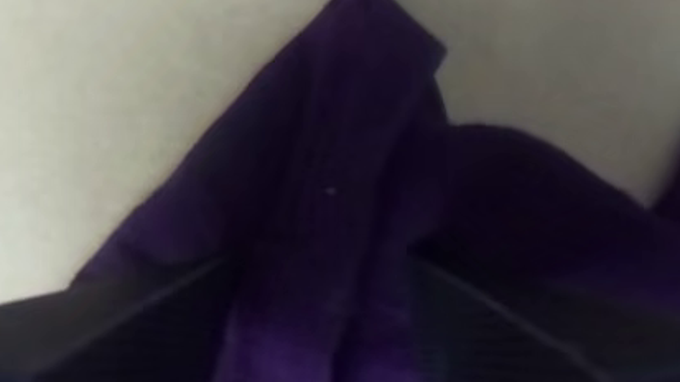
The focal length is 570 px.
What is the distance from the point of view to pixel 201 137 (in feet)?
0.335

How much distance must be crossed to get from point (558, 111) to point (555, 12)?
0.024 m

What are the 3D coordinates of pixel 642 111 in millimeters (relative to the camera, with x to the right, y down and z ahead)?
(83, -20, 138)

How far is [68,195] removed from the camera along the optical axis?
0.095 m

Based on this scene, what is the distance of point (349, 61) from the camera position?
0.106 m

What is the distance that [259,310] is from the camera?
108 mm

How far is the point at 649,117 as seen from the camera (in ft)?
0.455

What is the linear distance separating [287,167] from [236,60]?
0.022 metres

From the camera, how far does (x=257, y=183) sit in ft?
0.343

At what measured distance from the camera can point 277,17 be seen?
0.346 ft

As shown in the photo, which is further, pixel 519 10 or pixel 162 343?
pixel 519 10

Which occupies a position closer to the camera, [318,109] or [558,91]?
[318,109]

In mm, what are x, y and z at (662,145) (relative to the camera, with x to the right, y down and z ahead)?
(91, -10, 141)

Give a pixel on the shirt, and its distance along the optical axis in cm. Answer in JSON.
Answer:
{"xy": [354, 112], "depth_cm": 10.7}

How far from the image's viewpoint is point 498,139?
12.0 centimetres

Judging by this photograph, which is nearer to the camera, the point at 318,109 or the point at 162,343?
the point at 162,343
